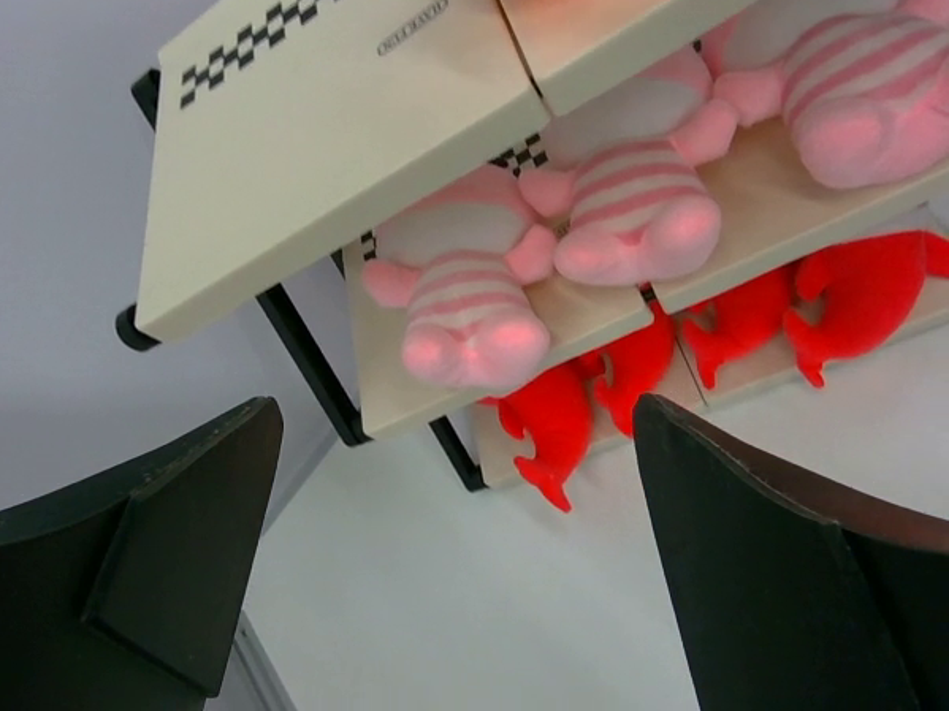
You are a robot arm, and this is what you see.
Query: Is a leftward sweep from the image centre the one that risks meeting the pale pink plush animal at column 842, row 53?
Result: no
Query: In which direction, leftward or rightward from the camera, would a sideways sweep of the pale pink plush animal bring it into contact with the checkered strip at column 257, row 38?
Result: leftward
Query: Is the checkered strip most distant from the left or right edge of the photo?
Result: right
